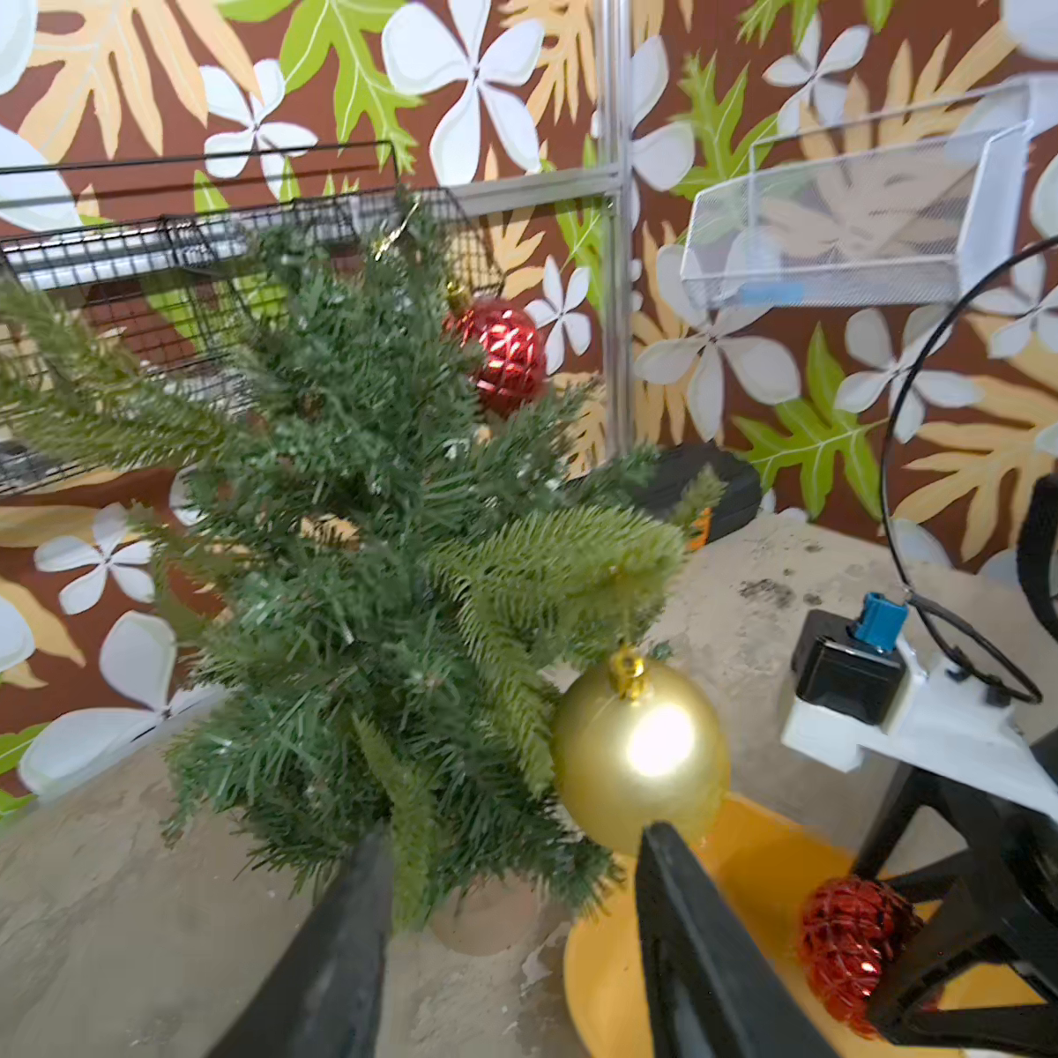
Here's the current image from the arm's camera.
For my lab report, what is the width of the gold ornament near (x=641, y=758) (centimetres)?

5.3 cm

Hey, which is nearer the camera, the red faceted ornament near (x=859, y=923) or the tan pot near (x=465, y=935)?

The red faceted ornament

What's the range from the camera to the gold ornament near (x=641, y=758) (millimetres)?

172 mm

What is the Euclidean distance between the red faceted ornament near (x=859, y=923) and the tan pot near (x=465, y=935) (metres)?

0.228 m

